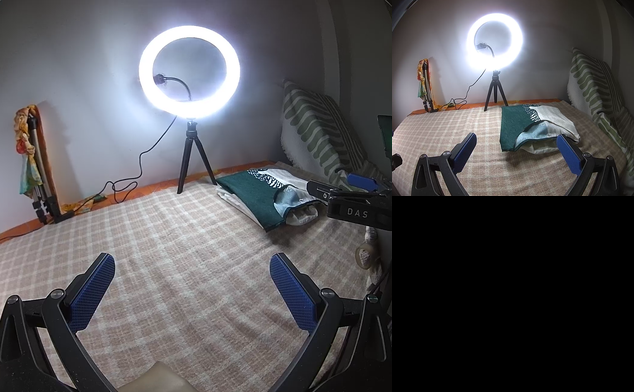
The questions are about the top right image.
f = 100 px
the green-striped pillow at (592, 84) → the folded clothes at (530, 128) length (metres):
0.51
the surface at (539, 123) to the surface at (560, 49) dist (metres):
0.64
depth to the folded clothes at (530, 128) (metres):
0.31
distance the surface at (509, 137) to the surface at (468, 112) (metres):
0.26
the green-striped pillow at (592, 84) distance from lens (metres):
0.47
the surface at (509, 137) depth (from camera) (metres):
0.28
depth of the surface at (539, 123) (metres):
0.32
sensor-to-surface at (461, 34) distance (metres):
0.43
